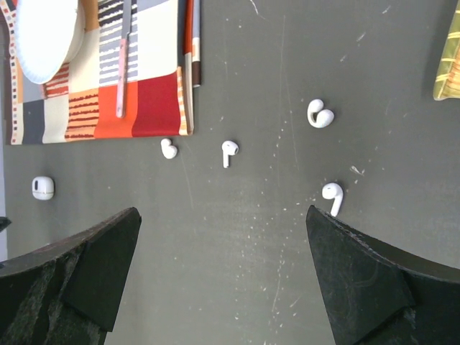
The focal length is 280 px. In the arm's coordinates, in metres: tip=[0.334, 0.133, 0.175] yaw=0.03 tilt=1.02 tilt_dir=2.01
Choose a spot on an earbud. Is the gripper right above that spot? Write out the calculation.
Earbud: at (333, 190)
Going straight down, the gripper lands at: (309, 198)
Error right in the image ≈ 0.026 m
Error up in the image ≈ 0.008 m
Image right, in the arm's axes = (cos(yaw), sin(yaw)) = (cos(0.03), sin(0.03)) = (1.000, 0.030)
Image up, in the arm's axes = (-sin(yaw), cos(yaw)) = (-0.030, 1.000)
Move = error right × image right + error up × image up = 0.026 × (1.000, 0.030) + 0.008 × (-0.030, 1.000) = (0.026, 0.009) m
Target = tip + move = (0.334, 0.133) + (0.026, 0.009) = (0.360, 0.142) m
Distance to move = √(0.026² + 0.009²) = 0.028 m
Lined up (within 0.02 m)? 0.028 ≥ 0.02, so no
